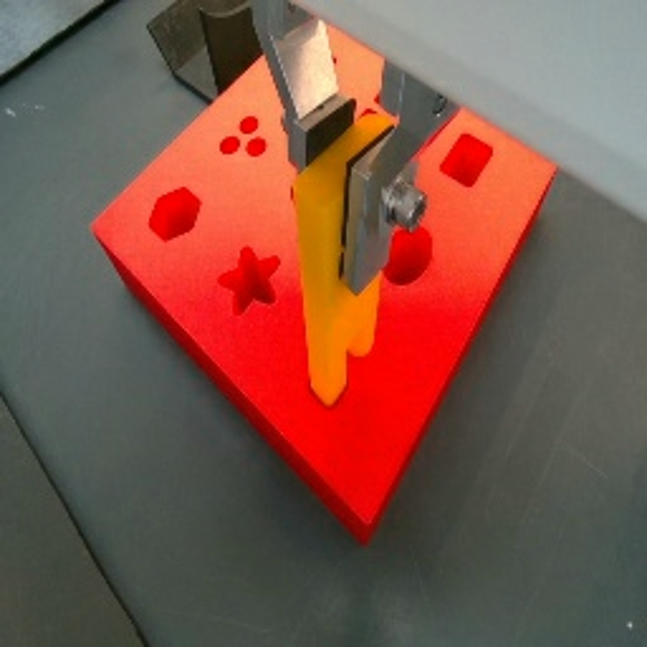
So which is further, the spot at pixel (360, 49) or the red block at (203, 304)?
Between the spot at pixel (360, 49) and the red block at (203, 304), the more distant from the lens is the spot at pixel (360, 49).
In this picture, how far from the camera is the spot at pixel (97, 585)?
In this image, the depth of the spot at pixel (97, 585) is roughly 215 mm.
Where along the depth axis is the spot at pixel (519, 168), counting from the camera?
From the look of it, the spot at pixel (519, 168) is 259 mm from the camera.
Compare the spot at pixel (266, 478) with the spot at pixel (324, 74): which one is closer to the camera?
Between the spot at pixel (266, 478) and the spot at pixel (324, 74), the one that comes first in depth is the spot at pixel (324, 74).
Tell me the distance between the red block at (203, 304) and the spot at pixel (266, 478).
The estimated distance from the spot at pixel (266, 478) to the red block at (203, 304) is 88 mm.
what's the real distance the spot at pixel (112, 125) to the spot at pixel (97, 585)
The distance of the spot at pixel (112, 125) from the spot at pixel (97, 585) is about 313 mm.
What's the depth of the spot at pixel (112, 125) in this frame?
The spot at pixel (112, 125) is at a depth of 381 mm.
